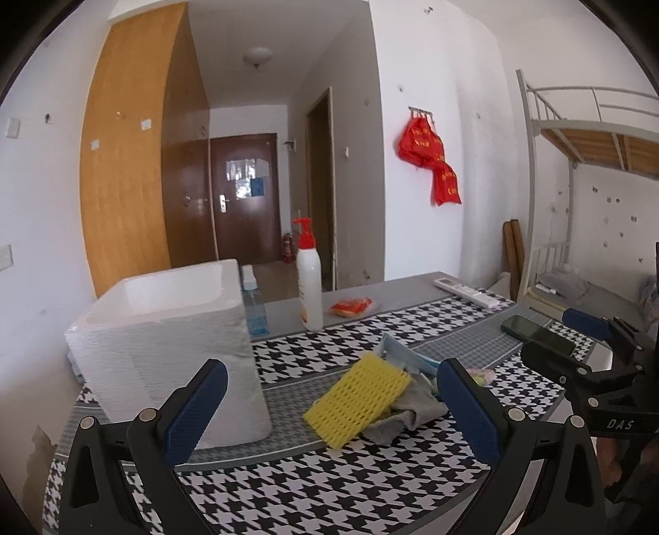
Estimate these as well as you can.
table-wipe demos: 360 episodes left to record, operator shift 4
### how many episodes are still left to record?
360 episodes

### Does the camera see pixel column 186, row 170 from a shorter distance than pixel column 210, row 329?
No.

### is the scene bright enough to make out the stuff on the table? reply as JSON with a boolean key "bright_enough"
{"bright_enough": true}

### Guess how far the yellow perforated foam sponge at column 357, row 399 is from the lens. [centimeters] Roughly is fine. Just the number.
25

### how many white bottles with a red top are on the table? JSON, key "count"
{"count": 1}

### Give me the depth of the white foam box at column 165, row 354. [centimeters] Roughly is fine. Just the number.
17

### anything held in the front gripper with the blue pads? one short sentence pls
No, its jaws are open and empty.

